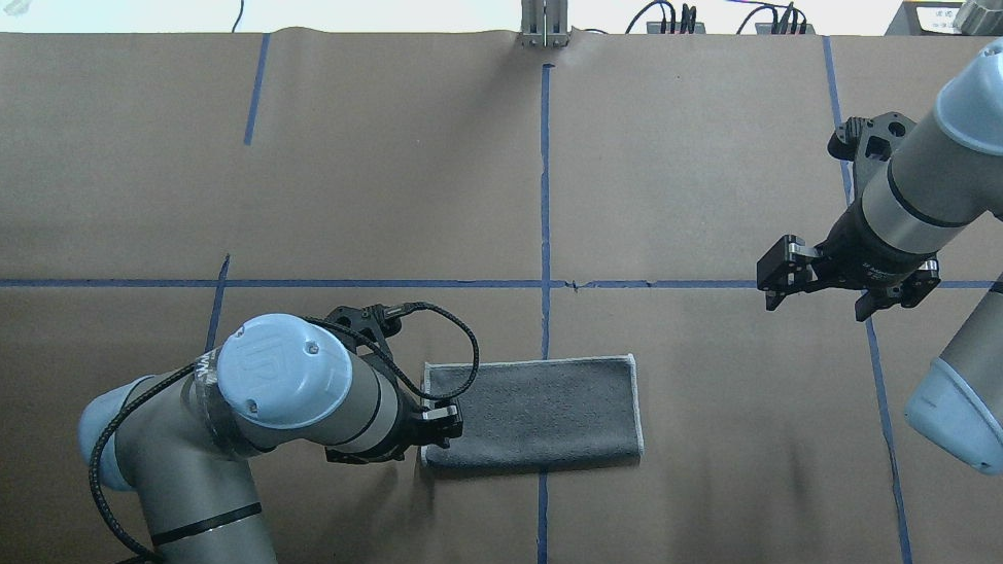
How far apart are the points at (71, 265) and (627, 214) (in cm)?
70.1
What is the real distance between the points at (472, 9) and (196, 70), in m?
0.45
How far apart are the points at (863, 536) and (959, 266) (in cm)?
37.5
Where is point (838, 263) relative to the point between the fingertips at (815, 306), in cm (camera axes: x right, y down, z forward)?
-2.2, -2.5, -11.8
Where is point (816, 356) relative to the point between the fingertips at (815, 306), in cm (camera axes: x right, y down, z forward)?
5.2, 4.8, 14.3
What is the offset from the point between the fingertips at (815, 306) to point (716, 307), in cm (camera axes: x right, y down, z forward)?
-6.3, -1.4, 16.8
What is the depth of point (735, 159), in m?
0.97
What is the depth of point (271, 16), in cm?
118.6
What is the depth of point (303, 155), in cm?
96.3
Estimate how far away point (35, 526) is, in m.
0.79
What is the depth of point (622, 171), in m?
0.96
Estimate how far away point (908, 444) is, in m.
0.83
